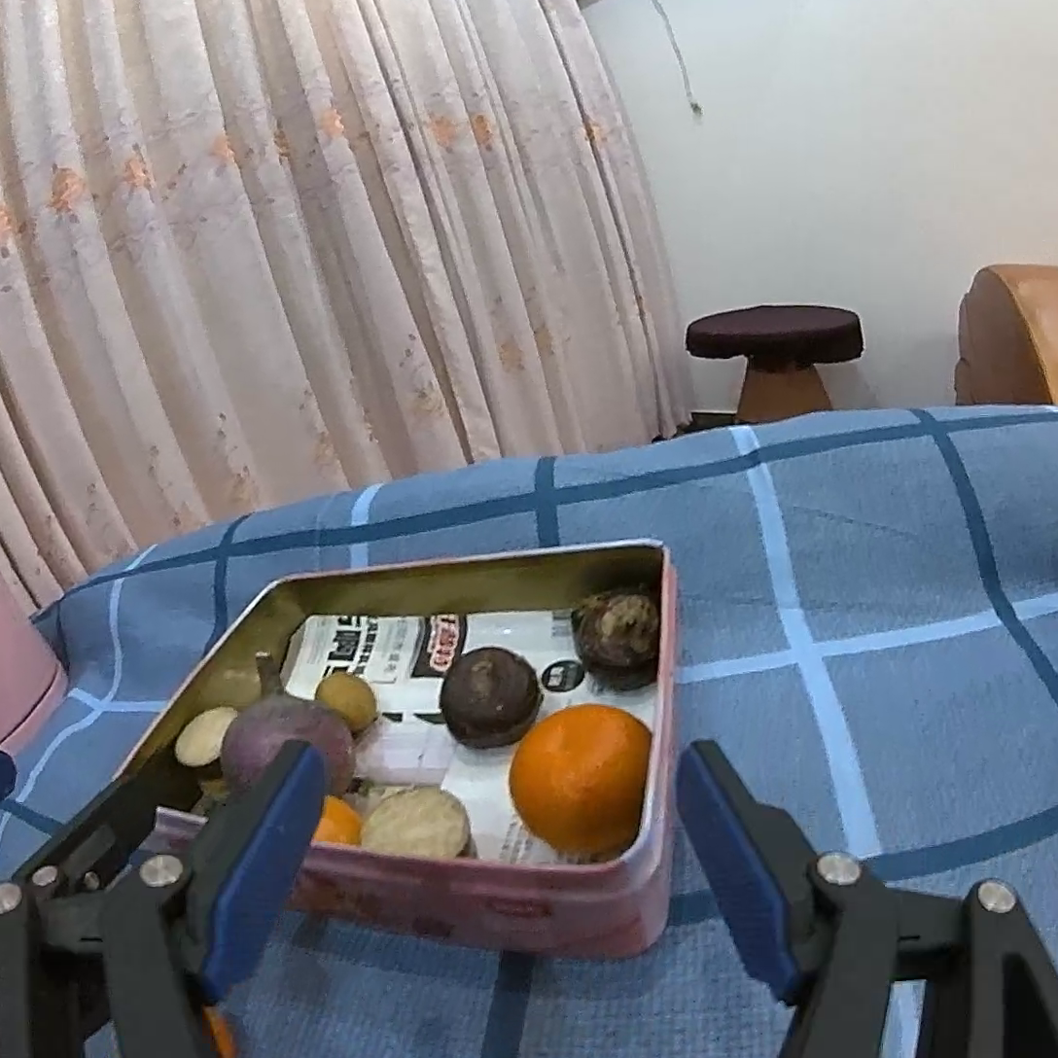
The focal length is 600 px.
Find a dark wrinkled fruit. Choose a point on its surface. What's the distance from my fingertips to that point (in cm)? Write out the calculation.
Where the fingertips would meet: at (500, 760), depth: about 12.9 cm
Dark wrinkled fruit: at (489, 701), depth: about 21.9 cm
Ahead = object depth - fingertip depth = 21.9 - 12.9 = 9.0 cm
Right of the fingertips: about -0.3 cm
Down from the fingertips: about 0.2 cm
Distance = sqrt(ahead^2 + right^2 + down^2) = sqrt(9.0^2 + (-0.3)^2 + 0.2^2) = 9.0 cm
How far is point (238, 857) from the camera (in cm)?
7.6
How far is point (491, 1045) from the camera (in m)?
0.13
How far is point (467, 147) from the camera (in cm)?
131.7
